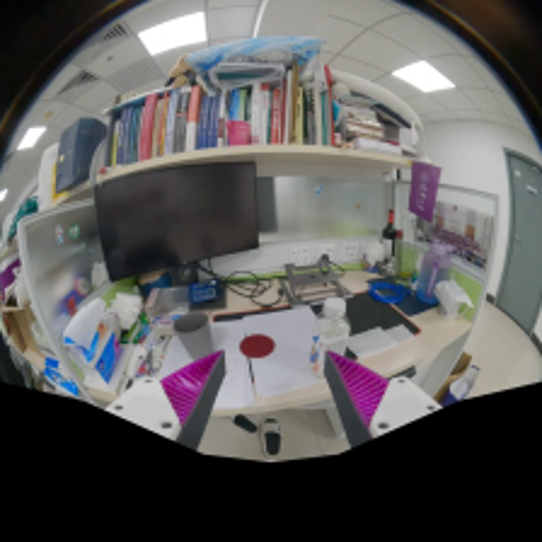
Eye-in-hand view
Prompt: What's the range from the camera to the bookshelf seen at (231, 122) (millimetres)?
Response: 464

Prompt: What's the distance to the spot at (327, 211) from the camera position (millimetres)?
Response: 868

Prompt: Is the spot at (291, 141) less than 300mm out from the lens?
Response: No.

